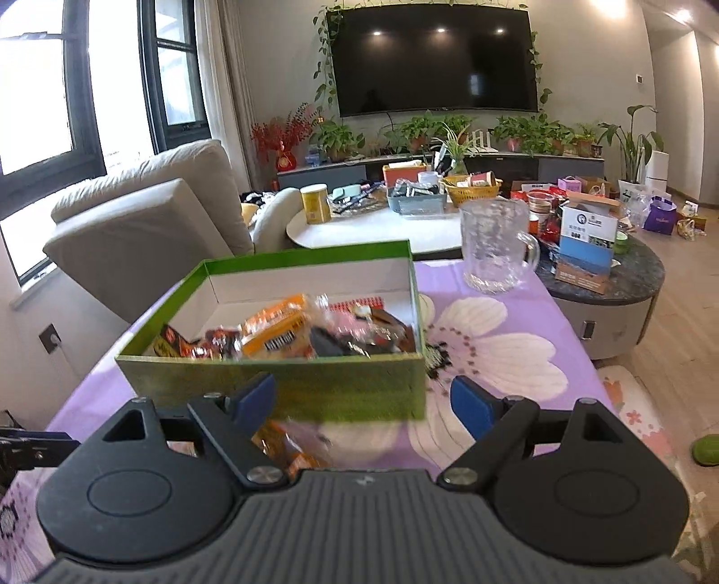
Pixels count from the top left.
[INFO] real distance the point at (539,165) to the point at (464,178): 1.62 meters.
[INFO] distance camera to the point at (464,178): 1.10 meters.
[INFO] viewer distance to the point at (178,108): 1.78 meters.
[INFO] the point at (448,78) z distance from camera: 2.08 meters.
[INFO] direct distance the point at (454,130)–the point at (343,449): 2.54 meters.
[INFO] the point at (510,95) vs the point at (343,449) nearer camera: The point at (343,449).
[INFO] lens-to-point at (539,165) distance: 2.20 meters.
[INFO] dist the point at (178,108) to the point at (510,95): 2.47 meters.
